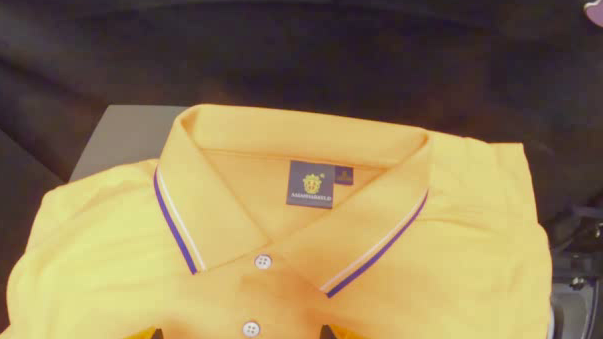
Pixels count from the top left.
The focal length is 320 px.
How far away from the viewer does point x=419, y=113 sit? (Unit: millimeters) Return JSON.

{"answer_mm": 736}

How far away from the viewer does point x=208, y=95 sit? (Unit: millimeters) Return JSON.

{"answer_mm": 675}

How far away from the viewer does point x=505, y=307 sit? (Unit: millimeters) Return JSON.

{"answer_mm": 148}

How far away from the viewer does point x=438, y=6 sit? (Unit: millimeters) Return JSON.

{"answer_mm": 446}

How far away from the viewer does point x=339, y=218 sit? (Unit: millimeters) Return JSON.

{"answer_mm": 163}

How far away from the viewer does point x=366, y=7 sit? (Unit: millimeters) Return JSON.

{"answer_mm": 467}

